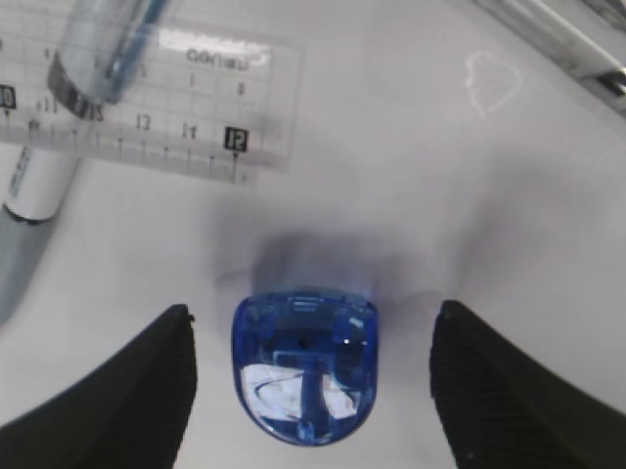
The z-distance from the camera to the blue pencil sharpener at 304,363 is 119mm.
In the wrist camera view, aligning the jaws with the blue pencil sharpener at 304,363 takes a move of 2mm left and 9mm down.
